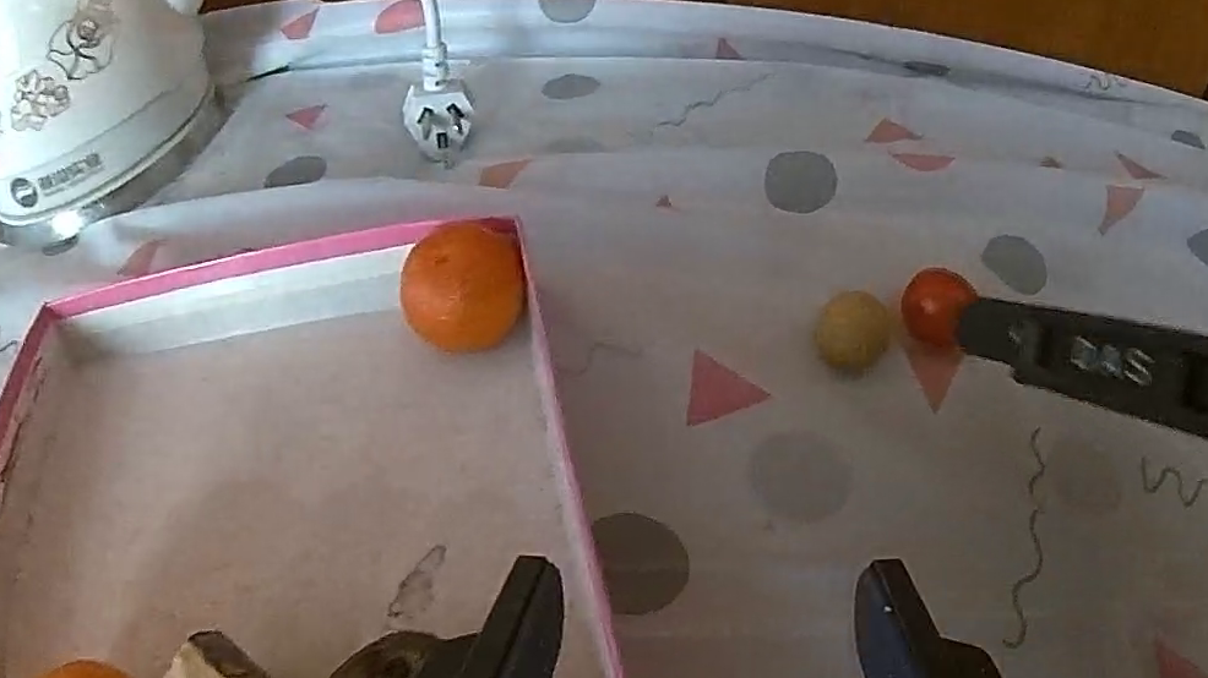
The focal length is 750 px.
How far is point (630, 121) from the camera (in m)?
0.339
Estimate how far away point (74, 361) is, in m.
0.202
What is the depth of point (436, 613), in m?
0.171
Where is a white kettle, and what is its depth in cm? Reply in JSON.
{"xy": [115, 33], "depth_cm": 23.0}
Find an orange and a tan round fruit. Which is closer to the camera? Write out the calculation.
Orange: pixel (463, 293), depth ≈ 20.9 cm
Tan round fruit: pixel (850, 332), depth ≈ 24.0 cm
Compare the depths: 20.9 < 24.0
Closer: orange
